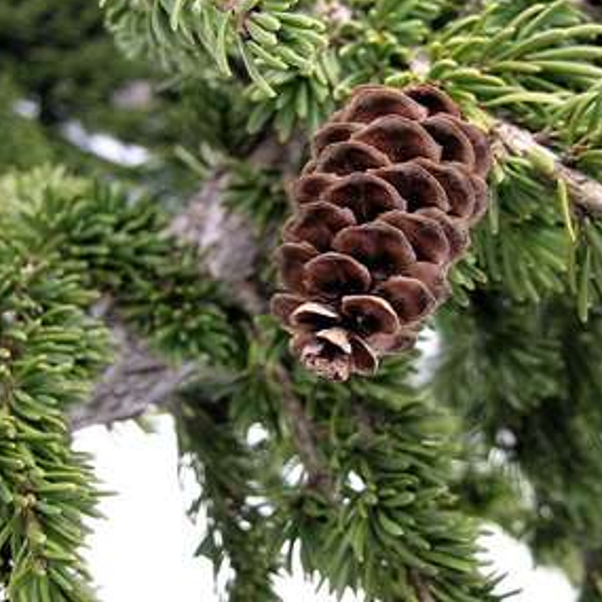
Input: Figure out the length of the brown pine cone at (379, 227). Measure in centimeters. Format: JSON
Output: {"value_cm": 5.8}
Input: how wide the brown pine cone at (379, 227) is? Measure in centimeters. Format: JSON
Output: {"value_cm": 3.3}
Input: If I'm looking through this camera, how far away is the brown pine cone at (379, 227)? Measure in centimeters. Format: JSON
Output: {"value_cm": 28.4}
